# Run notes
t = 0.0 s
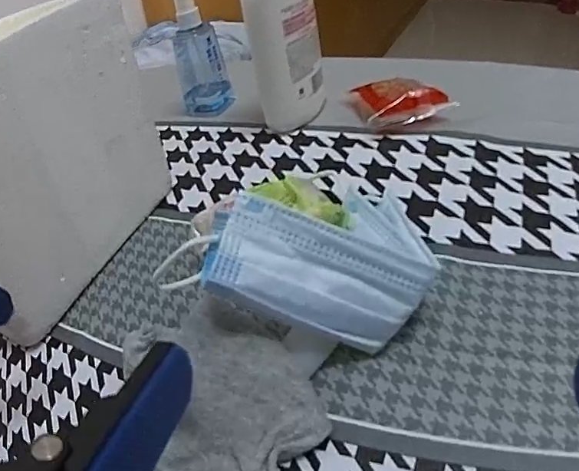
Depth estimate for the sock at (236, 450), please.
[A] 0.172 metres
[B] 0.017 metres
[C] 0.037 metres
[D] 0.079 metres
[A]
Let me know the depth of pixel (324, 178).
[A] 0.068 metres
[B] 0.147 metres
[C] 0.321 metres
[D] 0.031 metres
[C]
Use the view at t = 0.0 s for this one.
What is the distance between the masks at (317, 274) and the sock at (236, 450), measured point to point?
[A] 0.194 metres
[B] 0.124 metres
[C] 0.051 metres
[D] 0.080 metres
[D]
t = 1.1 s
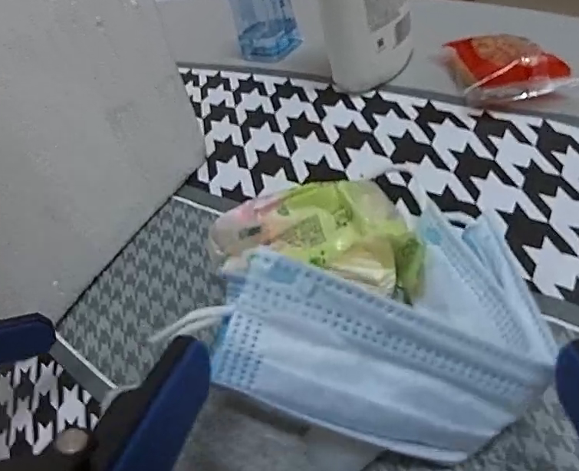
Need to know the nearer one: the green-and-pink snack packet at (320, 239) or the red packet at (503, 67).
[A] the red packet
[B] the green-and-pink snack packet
[B]
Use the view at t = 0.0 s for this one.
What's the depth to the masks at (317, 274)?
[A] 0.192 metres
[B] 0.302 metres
[A]
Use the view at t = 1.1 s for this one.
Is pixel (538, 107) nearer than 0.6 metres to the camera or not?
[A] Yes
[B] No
[A]
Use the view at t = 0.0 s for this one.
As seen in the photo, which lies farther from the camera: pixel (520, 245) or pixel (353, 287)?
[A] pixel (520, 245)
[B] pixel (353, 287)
[A]
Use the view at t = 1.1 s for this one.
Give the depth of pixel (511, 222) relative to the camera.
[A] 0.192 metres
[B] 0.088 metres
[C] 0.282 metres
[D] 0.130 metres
[A]
